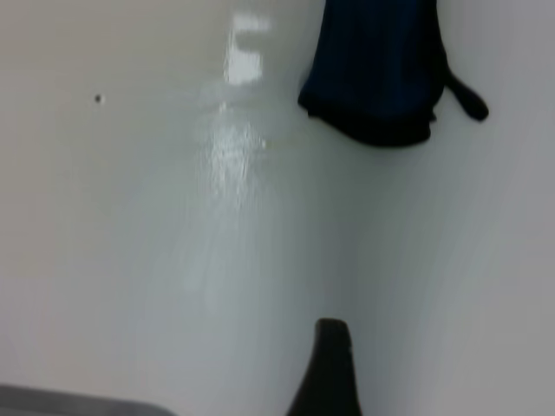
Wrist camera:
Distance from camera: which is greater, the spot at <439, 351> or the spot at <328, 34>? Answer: the spot at <439, 351>
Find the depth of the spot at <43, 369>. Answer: 41.0 cm
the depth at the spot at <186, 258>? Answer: 38.6 cm
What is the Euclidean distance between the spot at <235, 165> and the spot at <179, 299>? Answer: 11.2 cm
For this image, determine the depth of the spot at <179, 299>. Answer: 39.7 cm
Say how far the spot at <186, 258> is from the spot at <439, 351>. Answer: 21.5 cm
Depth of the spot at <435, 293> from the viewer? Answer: 40.8 cm
